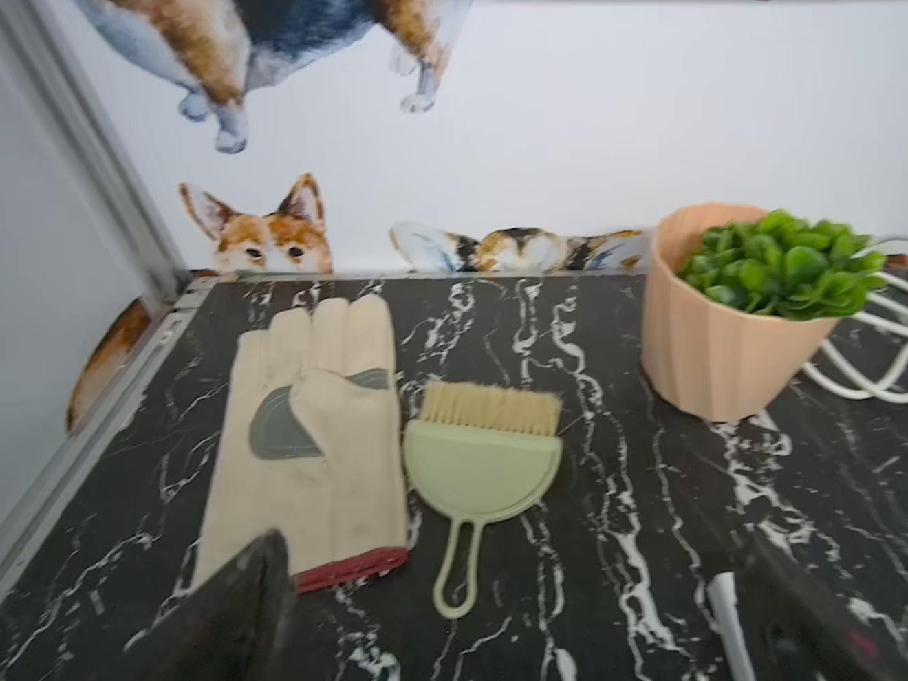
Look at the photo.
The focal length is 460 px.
In gripper-forward terms, how far away is the green hand brush from the tips? A rough figure will do. Reply in plain English.
The green hand brush is 19 centimetres ahead.

Tell me whether the jaws would still fall short of the cream glove once pushed 12 centimetres along their axis.
Yes.

Is the cream glove left or right of the robot hand? Reply in plain English.
It's left for the cream glove.

Sideways adjustment for the green hand brush? A rough figure will do. Reply in plain English.
Probably 2 centimetres to the left.

